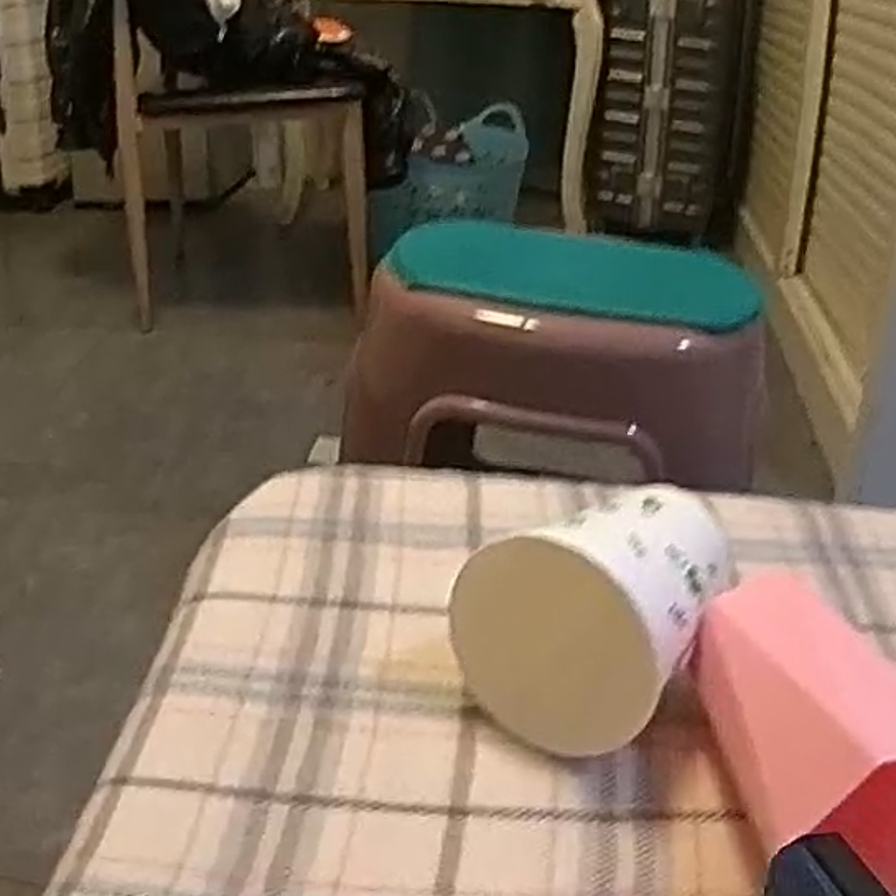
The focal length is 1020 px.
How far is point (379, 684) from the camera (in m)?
0.334
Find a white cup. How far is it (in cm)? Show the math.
Pixel: (578, 621)
Edge pixels: (562, 523), (640, 731)
Size in pixels = √((640 − 562)² + (731 − 523)²) = 222 px
Physical size ≈ 6.5 cm
Distance from the camera = focal length × physical size / size in pixels = 1020 × 6.5 / 222 = 29.9 cm
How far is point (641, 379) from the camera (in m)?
0.719
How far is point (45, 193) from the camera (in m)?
2.594
